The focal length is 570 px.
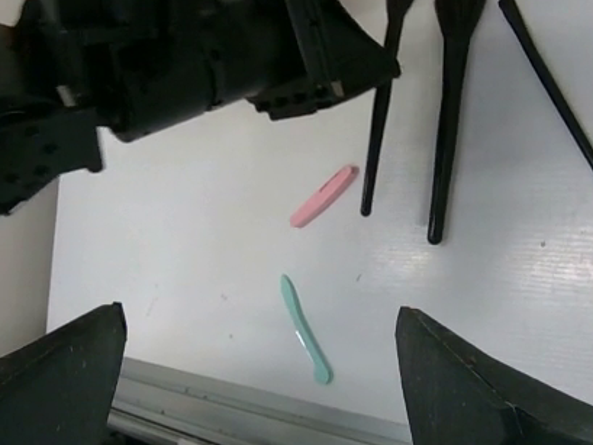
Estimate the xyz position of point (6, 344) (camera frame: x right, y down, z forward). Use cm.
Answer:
(-43.9, 18.4, 83.7)

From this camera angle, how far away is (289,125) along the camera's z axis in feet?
1.759

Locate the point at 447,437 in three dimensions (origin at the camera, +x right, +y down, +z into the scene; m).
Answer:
(0.028, 0.039, 0.103)

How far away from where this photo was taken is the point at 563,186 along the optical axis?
36.9 centimetres

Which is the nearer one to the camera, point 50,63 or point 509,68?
point 50,63

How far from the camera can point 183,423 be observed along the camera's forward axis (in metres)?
0.596

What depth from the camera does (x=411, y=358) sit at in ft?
0.432

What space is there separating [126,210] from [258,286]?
0.830 ft

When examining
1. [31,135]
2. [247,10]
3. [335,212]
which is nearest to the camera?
[31,135]

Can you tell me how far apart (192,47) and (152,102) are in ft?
0.112

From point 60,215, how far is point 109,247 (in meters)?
0.152

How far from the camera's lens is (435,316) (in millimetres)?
416

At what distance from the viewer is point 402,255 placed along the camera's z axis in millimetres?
440

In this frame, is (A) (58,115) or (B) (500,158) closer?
(A) (58,115)

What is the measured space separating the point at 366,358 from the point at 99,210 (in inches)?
17.86

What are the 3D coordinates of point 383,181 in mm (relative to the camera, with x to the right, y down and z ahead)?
(69, -32, 459)

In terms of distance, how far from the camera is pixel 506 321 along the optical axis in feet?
1.251

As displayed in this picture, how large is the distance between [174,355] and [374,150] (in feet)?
1.049

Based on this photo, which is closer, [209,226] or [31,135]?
[31,135]

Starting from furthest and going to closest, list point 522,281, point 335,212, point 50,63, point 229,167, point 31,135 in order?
point 229,167, point 335,212, point 522,281, point 50,63, point 31,135

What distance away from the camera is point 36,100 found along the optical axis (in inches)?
9.69

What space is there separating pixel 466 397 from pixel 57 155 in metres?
0.229

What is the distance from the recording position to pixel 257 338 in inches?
20.93
